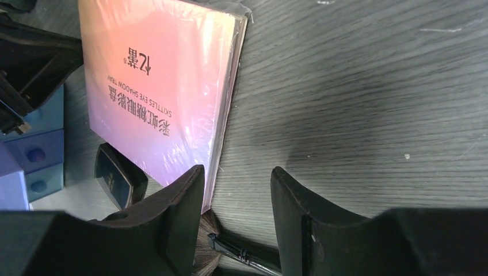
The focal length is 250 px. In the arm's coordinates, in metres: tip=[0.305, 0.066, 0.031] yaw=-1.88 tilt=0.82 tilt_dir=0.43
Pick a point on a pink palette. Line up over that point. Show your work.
Pink palette: pixel (161, 44)
Where the gripper would land: (255, 160)
Gap right in the picture ~ -0.068 m
Gap up in the picture ~ 0.074 m
Picture right, in the arm's axes = (cos(yaw), sin(yaw)) = (cos(-1.88), sin(-1.88)) = (-0.304, -0.953)
Picture up, in the arm's axes = (-sin(yaw), cos(yaw)) = (0.953, -0.304)
Move = gap right * picture right + gap up * picture up = -0.068 * (-0.304, -0.953) + 0.074 * (0.953, -0.304) = (0.091, 0.042) m
Target = tip + move = (0.305, 0.066) + (0.091, 0.042) = (0.396, 0.108) m
Length of the move = sqrt(0.091**2 + 0.042**2) = 0.100 m
Lined up before moving (within 0.02 m)? 0.100 >= 0.02, so no
